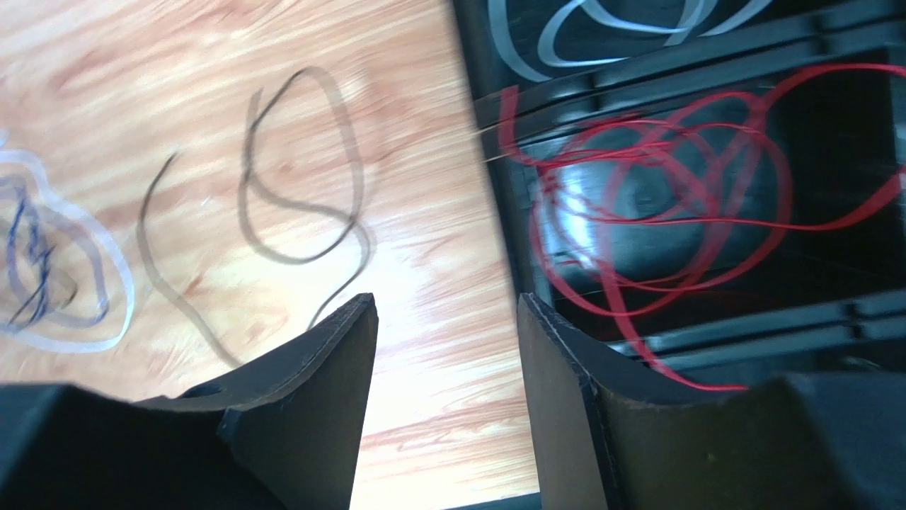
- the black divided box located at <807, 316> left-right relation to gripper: Right.
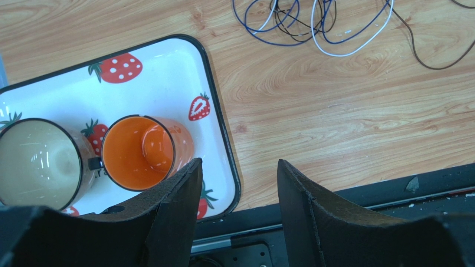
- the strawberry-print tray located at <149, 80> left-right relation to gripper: Left.
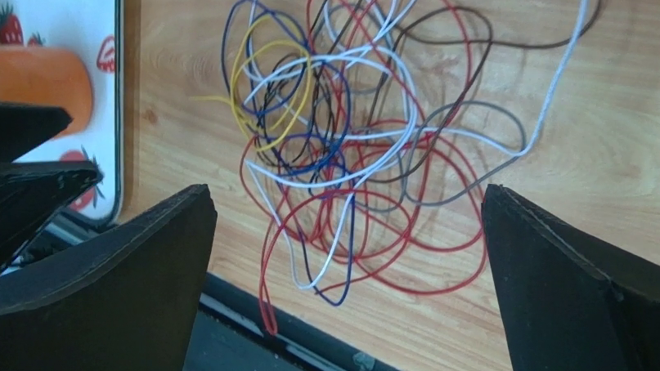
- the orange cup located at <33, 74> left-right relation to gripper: Left.
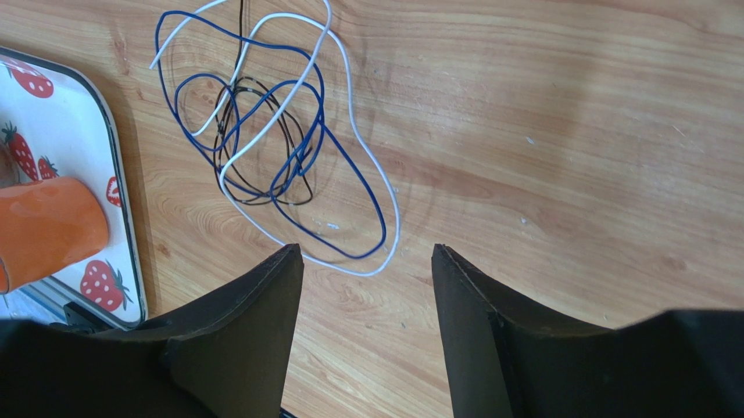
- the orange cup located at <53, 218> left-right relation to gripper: Left.
